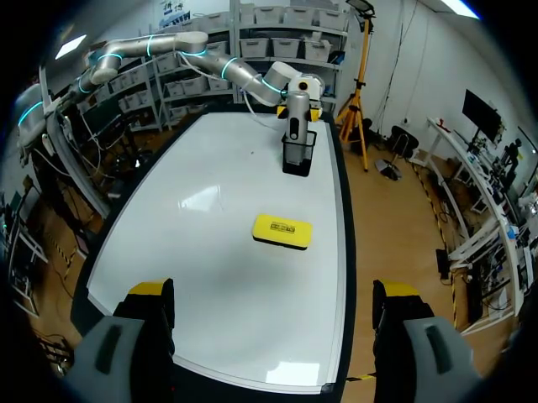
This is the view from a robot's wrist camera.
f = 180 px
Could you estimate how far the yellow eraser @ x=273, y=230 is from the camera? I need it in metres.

approximately 0.330 metres

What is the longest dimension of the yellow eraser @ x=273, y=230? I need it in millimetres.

approximately 108 millimetres

